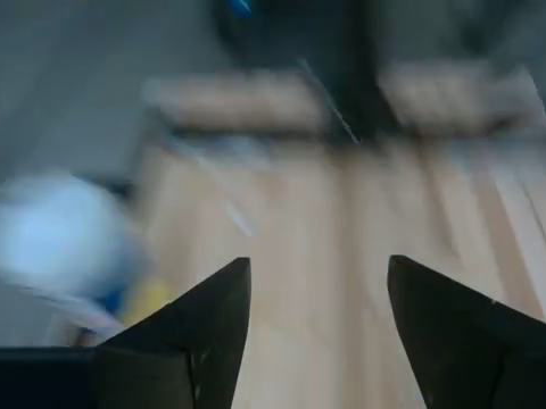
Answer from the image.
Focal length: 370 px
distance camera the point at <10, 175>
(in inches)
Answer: About 80.0 inches from the camera.
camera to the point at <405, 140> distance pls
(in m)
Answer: I'd estimate 0.652 metres.
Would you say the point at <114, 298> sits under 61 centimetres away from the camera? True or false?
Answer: true
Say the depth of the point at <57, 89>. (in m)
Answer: Somewhere near 2.512 metres.
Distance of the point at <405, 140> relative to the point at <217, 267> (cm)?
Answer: Somewhere around 39.7 centimetres.
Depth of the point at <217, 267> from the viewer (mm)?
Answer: Its depth is about 540 millimetres.
